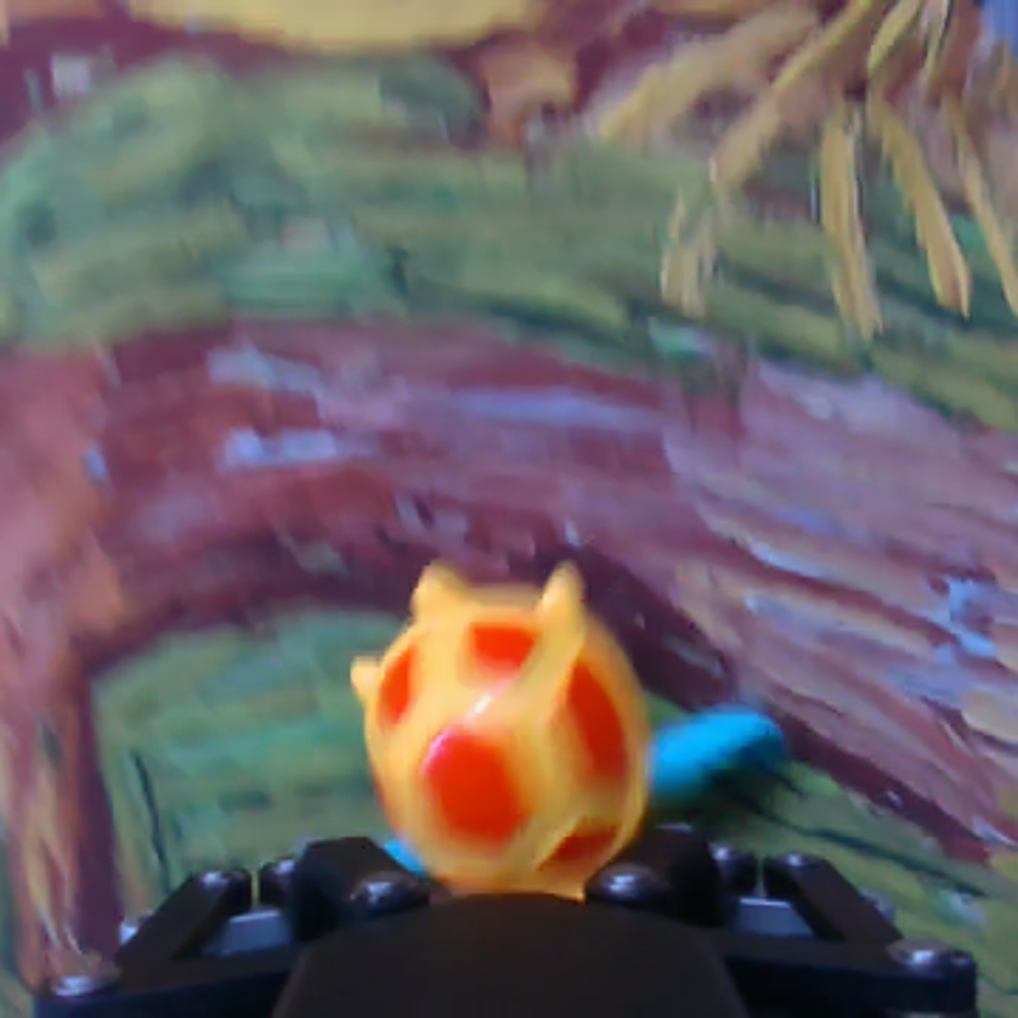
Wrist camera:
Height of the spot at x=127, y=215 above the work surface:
0.0 centimeters
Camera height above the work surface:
33.1 centimeters
